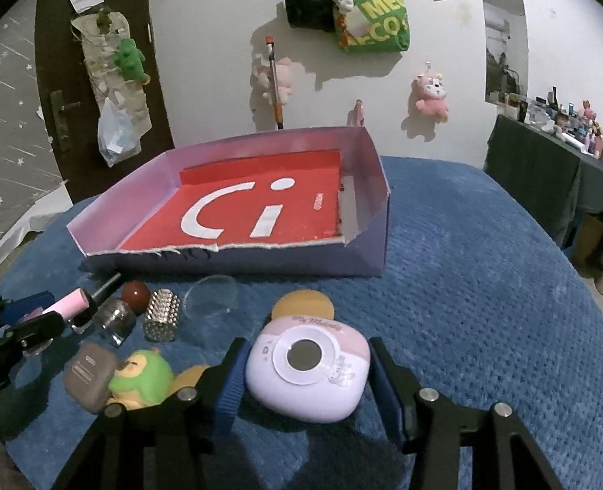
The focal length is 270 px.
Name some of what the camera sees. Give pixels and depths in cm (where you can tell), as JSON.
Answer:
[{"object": "green bag", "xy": [373, 21]}, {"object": "studded cylinder", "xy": [161, 316], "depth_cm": 15.5}, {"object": "blue cloth-covered desk", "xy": [501, 322], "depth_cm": 14.0}, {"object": "lilac compact case", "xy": [308, 372], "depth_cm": 8.9}]

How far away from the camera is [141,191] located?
32.8cm

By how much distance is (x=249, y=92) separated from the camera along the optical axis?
1204mm

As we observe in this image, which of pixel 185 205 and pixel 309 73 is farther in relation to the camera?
pixel 309 73

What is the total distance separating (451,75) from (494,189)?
1133 millimetres

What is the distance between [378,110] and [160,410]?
1.405m

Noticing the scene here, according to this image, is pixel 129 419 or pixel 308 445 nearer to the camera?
pixel 129 419

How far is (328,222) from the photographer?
0.840 ft

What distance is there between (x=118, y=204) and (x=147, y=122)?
45.54 inches

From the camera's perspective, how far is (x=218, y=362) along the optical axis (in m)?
0.146

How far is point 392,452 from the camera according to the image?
0.092 metres

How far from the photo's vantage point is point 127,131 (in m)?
0.861

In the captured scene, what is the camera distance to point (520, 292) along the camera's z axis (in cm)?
15.8

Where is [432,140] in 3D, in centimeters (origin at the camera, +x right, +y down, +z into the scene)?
(68.8, -57.7, 121.4)

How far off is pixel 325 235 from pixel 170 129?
1.529m

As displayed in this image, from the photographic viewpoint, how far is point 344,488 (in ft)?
0.264

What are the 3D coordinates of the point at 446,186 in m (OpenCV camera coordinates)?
(0.195, -0.084, 0.317)

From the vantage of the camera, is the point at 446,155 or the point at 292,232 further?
the point at 446,155
